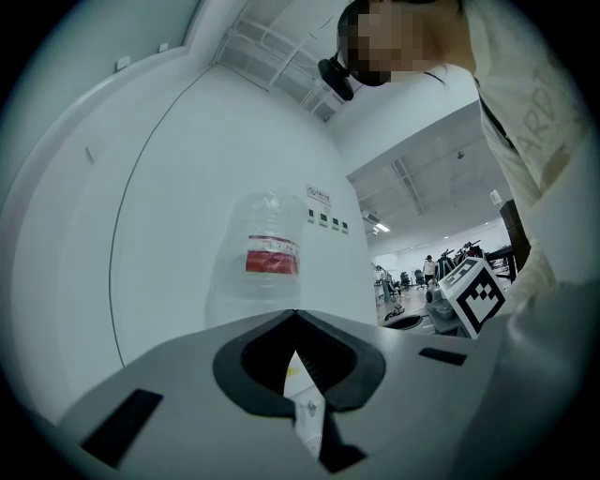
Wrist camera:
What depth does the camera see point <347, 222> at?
50.1 inches
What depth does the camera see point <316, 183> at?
44.1 inches
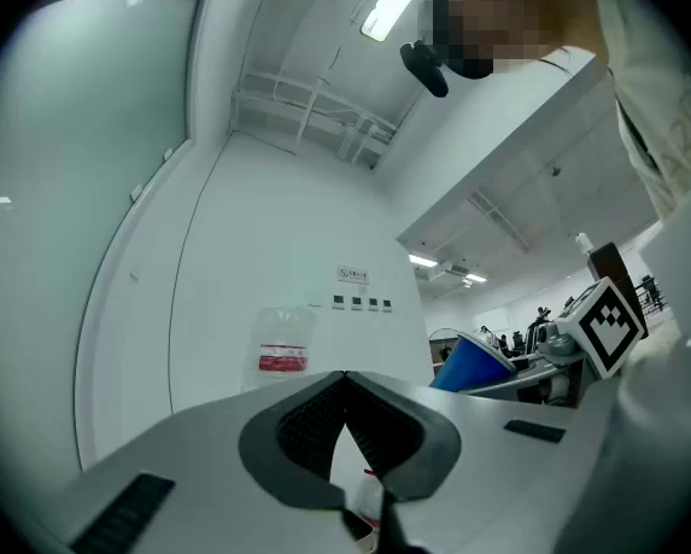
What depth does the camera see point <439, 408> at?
2.1 inches
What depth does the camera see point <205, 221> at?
37.9 inches
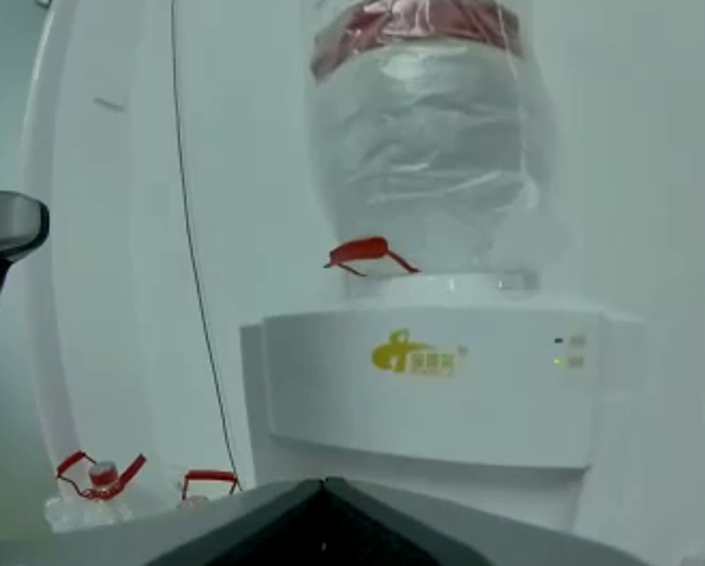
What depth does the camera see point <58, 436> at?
21.0 inches
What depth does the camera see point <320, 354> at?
9.6 inches
